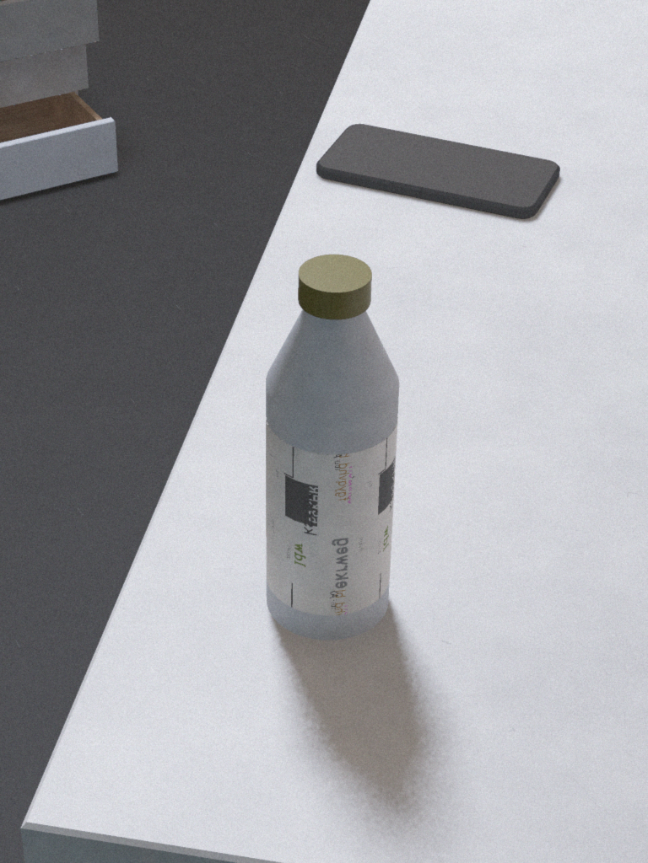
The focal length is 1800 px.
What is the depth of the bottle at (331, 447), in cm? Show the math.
Real span ~ 5.5 cm
Endpoints: (266, 447), (396, 447)
Span in the image = 396 - 266 = 130 px
Distance from the camera = focal length * real span / span in the image = 1800 * 5.5 / 130 = 76.2 cm
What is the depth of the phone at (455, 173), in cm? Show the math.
Real span ~ 14.9 cm
Endpoints: (328, 148), (548, 192)
Span in the image = sqrt((548 - 328)**2 + (192 - 148)**2) = 224 px
Distance from the camera = focal length * real span / span in the image = 1800 * 14.9 / 224 = 119.7 cm
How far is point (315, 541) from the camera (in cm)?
77.6
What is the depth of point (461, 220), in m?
1.120
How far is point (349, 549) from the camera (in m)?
0.779
